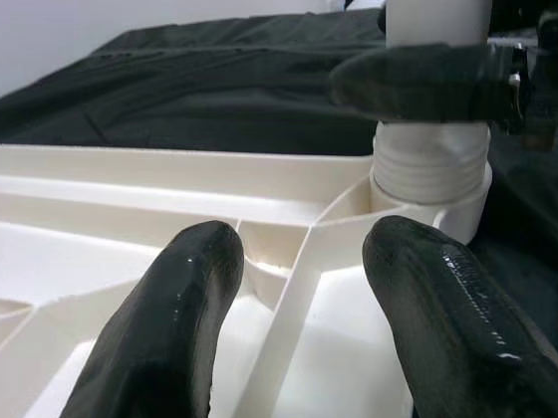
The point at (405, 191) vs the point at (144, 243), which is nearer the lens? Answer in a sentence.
Out of the point at (405, 191) and the point at (144, 243), closest to the camera is the point at (405, 191).
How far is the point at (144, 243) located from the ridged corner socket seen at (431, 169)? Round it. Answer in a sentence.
Measured point to point, the point at (144, 243) and the ridged corner socket seen at (431, 169) are 6 inches apart.
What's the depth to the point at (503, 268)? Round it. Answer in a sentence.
The depth at the point at (503, 268) is 7 inches.
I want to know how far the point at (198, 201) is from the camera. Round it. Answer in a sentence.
From the look of it, the point at (198, 201) is 9 inches from the camera.
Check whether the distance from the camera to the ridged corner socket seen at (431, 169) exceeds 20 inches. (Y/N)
N
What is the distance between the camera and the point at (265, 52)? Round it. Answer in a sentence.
In this image, the depth of the point at (265, 52) is roughly 16 inches.
